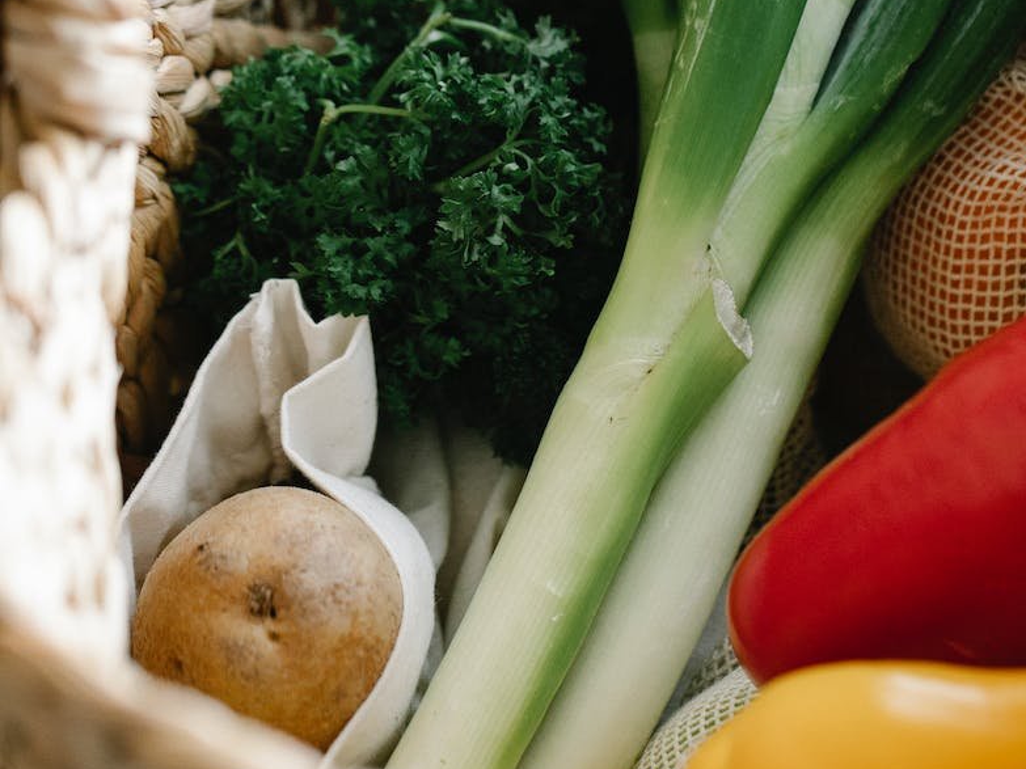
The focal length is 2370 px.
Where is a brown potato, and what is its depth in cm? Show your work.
Position in the image: (274, 612)
Edge pixels: (138, 595), (397, 629)
Size in pixels = √((397 - 138)² + (629 - 595)²) = 261 px
Actual size ≈ 6.5 cm
Distance from the camera = focal length · actual size / size in pixels = 2370 · 6.5 / 261 = 59.0 cm
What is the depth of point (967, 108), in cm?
67.1
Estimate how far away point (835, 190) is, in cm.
67.3
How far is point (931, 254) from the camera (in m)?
0.664
